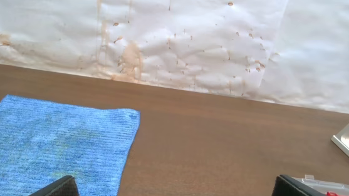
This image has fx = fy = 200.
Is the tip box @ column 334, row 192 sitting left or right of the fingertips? Hmm, right.
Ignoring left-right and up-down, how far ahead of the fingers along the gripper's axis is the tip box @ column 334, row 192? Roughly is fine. It's 19 centimeters.
